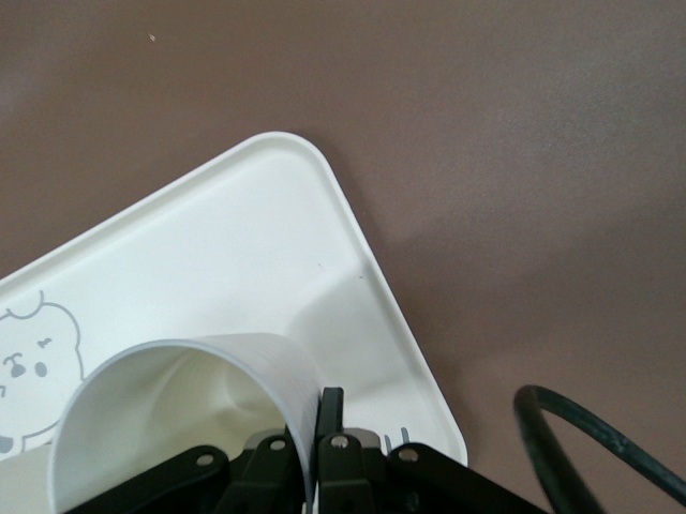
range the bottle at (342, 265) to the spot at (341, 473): Can't see any bottle.
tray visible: 1.
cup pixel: (161, 412)
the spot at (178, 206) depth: 0.241 meters.
